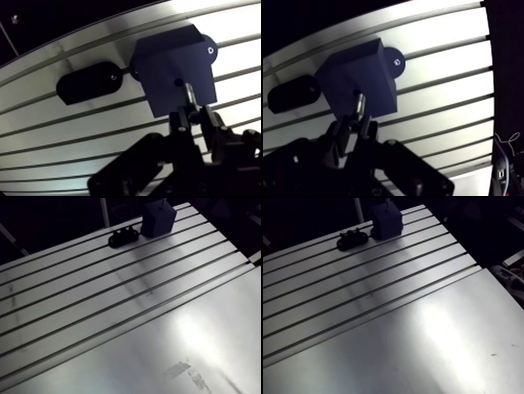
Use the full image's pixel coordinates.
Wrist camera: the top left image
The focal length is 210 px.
<question>the black oval holder at (x=88, y=82) how wide
Roughly is fine. Don't use digits.</question>
<answer>Forty-five millimetres.</answer>
<question>Estimate depth: the dark blue block at (x=171, y=70). Roughly is fine. Don't use digits.</question>
<answer>Two hundred thirteen millimetres.</answer>
<question>What is the depth value of the black oval holder at (x=88, y=82)? Roughly is fine. Don't use digits.</question>
<answer>Two hundred eighty-four millimetres.</answer>
